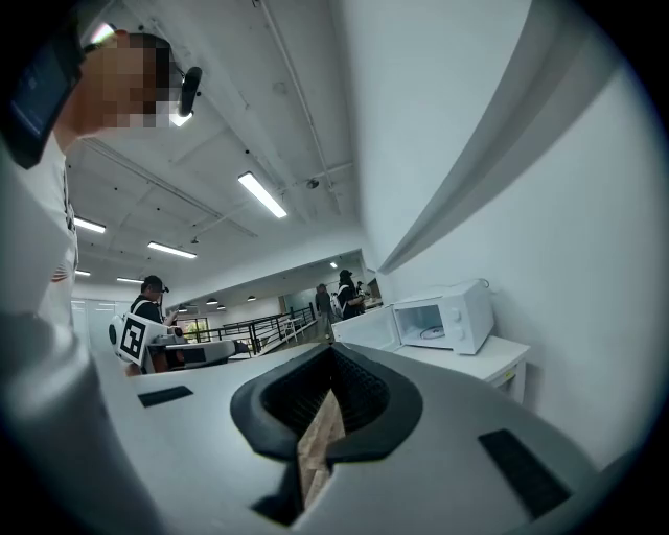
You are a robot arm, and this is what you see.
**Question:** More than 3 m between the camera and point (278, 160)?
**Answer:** No.

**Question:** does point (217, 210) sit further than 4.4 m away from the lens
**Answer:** No.

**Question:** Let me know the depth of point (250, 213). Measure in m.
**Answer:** 3.33 m.

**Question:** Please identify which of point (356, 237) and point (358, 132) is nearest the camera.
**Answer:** Point (358, 132).

